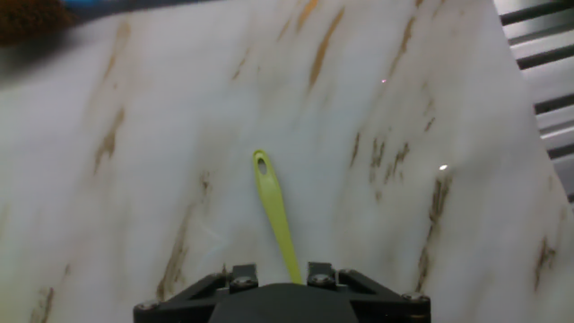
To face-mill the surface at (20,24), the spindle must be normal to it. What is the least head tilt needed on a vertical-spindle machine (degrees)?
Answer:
55 deg.
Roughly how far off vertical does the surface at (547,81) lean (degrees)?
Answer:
90 deg.
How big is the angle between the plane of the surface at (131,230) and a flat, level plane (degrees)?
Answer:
0 deg.
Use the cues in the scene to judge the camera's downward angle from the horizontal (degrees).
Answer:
86 deg.
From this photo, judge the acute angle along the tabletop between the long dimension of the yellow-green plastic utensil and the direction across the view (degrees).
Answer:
75 deg.
